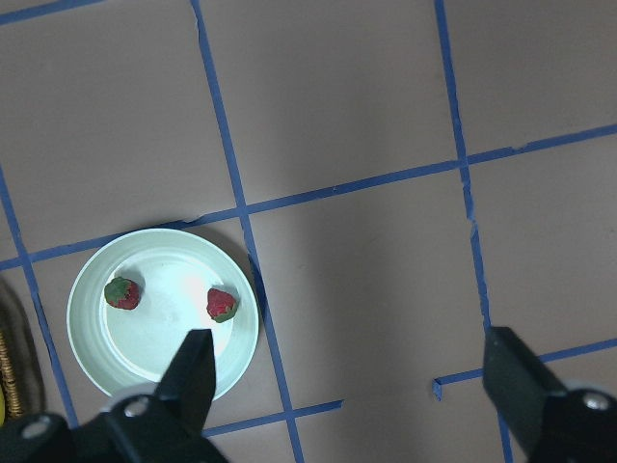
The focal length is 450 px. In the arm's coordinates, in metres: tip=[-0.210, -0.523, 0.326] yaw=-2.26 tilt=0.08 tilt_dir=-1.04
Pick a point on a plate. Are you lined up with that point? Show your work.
Plate: at (165, 338)
Going straight down, the gripper lands at: (326, 226)
Offset right in the picture ~ -0.176 m
Offset up in the picture ~ -0.119 m
Picture right, in the arm's axes = (cos(yaw), sin(yaw)) = (cos(-2.26), sin(-2.26)) = (-0.636, -0.772)
Picture up, in the arm's axes = (-sin(yaw), cos(yaw)) = (0.772, -0.636)
Move = offset right * picture right + offset up * picture up = -0.176 * (-0.636, -0.772) + (-0.119) * (0.772, -0.636) = (0.020, 0.212) m
New position = tip + move = (-0.210, -0.523) + (0.020, 0.212) = (-0.190, -0.311) m
Length of the move = sqrt(0.020**2 + 0.212**2) = 0.213 m
Lined up (within 0.02 m)? 0.213 >= 0.02, so no
